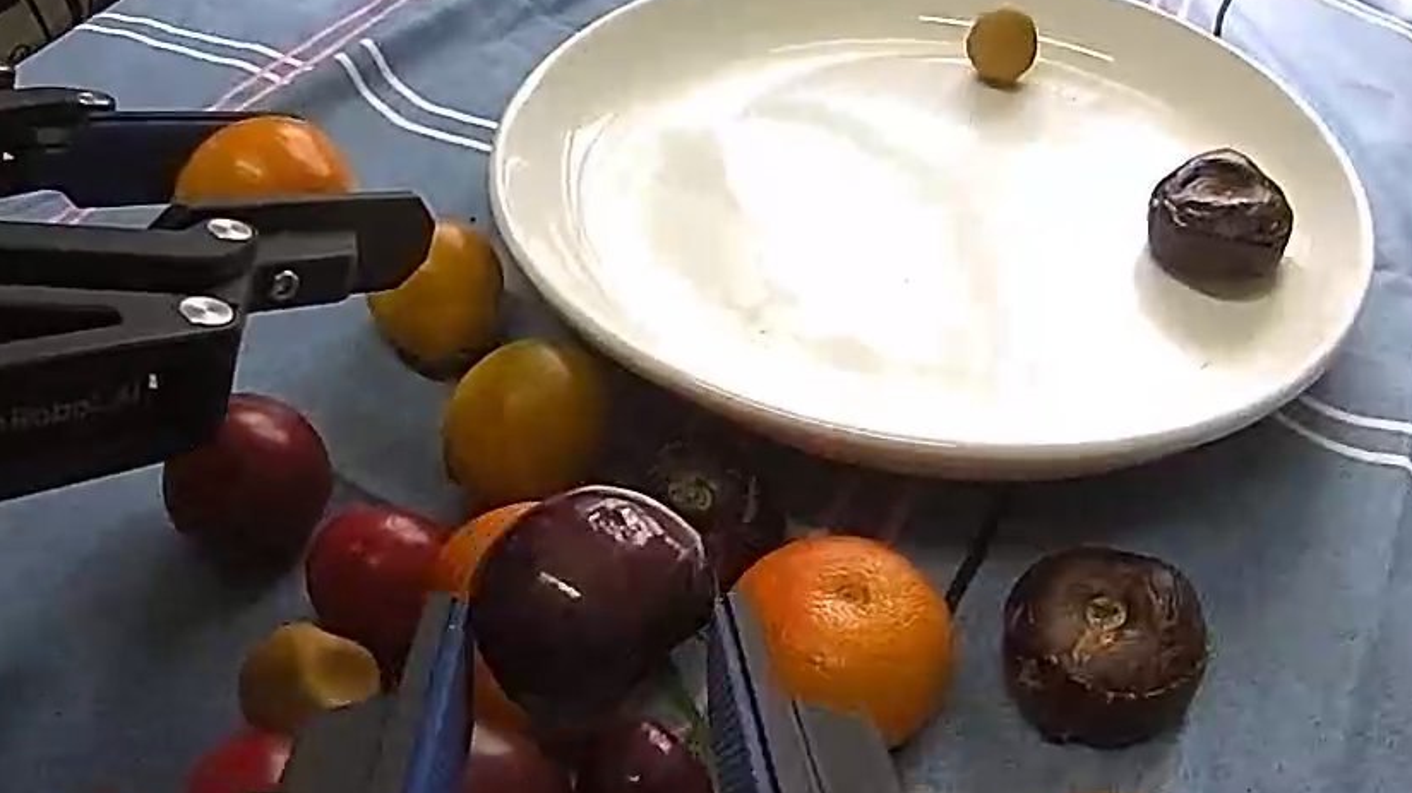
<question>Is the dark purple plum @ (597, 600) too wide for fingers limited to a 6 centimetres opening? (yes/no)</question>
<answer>no</answer>
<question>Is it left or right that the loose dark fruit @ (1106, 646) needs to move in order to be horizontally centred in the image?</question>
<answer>left</answer>
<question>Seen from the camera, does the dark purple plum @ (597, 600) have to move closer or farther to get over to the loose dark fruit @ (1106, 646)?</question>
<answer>farther</answer>
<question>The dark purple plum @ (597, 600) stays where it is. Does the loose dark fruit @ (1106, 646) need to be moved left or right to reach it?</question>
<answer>left</answer>
